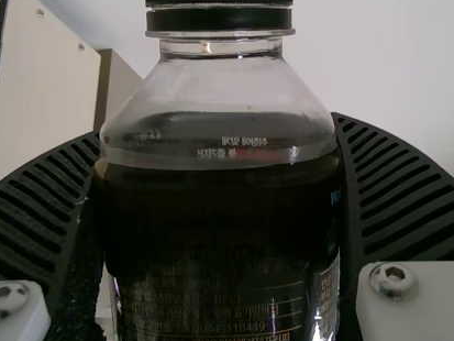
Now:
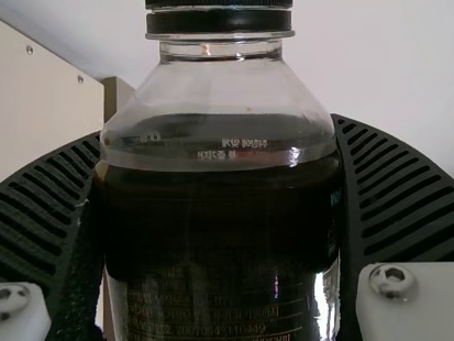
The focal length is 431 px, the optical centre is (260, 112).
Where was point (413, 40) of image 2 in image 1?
[386, 46]
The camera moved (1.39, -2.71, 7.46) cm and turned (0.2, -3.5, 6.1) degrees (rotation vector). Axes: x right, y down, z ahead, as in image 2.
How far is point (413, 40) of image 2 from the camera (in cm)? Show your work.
Same point in image 1: (386, 46)
Lens distortion: small
Without the rotation = (386, 46) rotated by (-0.2, 3.5, -6.1) degrees = (407, 32)
Disparity in y = 32 - 40 = -8 px, too small to triangulate
Estimated depth ~ 71.0 cm
